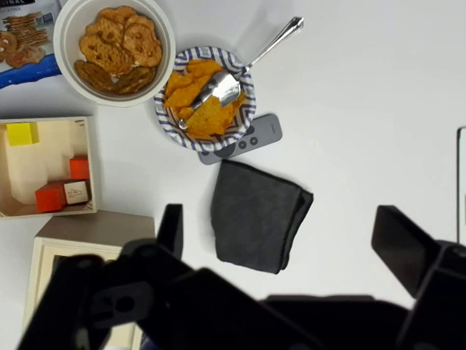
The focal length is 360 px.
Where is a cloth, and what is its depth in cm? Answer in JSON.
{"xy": [258, 216], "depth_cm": 57.1}
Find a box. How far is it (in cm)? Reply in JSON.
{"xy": [100, 229], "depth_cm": 47.2}
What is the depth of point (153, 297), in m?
0.109
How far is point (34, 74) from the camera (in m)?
0.490
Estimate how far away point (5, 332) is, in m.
0.566
